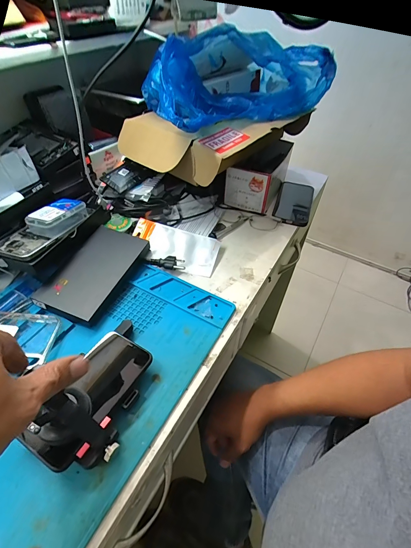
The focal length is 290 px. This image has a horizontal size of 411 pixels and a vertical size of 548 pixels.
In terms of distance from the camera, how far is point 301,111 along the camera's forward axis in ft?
1.827

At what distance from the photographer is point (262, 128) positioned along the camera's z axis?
520 mm

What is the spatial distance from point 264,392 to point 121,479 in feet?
0.868

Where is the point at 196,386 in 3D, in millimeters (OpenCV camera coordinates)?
(-12, 144, 376)

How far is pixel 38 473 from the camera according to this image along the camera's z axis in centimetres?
30.4

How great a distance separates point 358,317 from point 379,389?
3.858ft

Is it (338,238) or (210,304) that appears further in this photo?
(338,238)

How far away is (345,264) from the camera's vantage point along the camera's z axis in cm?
161.9

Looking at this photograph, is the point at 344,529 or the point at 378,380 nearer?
the point at 344,529

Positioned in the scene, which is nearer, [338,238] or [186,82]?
[186,82]

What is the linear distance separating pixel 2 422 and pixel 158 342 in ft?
0.812

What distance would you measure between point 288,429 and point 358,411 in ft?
0.439

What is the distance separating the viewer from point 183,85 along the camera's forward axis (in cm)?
53.4

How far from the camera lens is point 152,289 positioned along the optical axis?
18.88 inches

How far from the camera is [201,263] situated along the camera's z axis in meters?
0.529

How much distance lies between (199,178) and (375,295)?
51.15 inches

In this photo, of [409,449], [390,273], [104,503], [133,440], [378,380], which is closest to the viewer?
[409,449]

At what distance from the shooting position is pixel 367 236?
1.586 m

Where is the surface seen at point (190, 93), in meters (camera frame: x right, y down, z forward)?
(-0.027, -0.325, 0.531)

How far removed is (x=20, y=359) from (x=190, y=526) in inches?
32.25

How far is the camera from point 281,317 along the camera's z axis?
1.498 metres

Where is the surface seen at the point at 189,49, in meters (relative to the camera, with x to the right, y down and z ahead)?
(-0.028, -0.391, 0.514)

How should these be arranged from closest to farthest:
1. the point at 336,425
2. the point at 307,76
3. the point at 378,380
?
the point at 378,380, the point at 336,425, the point at 307,76
